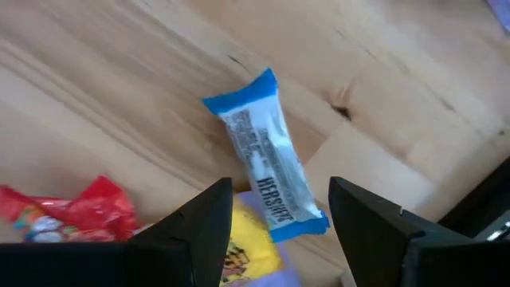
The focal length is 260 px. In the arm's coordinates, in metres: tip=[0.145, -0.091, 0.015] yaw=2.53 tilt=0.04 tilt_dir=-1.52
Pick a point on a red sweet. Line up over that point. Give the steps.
Red sweet: pixel (76, 211)
Spot straight below the gripper: (283, 174)
Gap right in the picture ≈ -0.102 m
Gap up in the picture ≈ -0.020 m
Picture right, in the arm's axes = (cos(yaw), sin(yaw)) = (cos(2.53), sin(2.53)) = (-0.819, 0.574)
Picture up, in the arm's axes = (-sin(yaw), cos(yaw)) = (-0.574, -0.819)
Move = gap right × picture right + gap up × picture up = -0.102 × (-0.819, 0.574) + (-0.020) × (-0.574, -0.819) = (0.095, -0.042) m
Goal = tip + move = (0.145, -0.091) + (0.095, -0.042) = (0.240, -0.133) m
Distance to move = √(0.095² + (-0.042)²) = 0.104 m
Lined up before the move (within 0.02 m)? 0.104 ≥ 0.02, so no
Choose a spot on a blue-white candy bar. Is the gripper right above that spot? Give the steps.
Blue-white candy bar: pixel (265, 155)
Spot straight below the gripper: (283, 174)
Gap right in the picture ≈ -0.009 m
Gap up in the picture ≈ 0.009 m
Picture right, in the arm's axes = (cos(yaw), sin(yaw)) = (cos(2.53), sin(2.53)) = (-0.819, 0.574)
Picture up, in the arm's axes = (-sin(yaw), cos(yaw)) = (-0.574, -0.819)
Move = gap right × picture right + gap up × picture up = -0.009 × (-0.819, 0.574) + 0.009 × (-0.574, -0.819) = (0.002, -0.013) m
Goal = tip + move = (0.145, -0.091) + (0.002, -0.013) = (0.147, -0.104) m
Distance to move = √(0.002² + (-0.013)²) = 0.013 m
Lined up (within 0.02 m)? 0.013 < 0.02, so yes
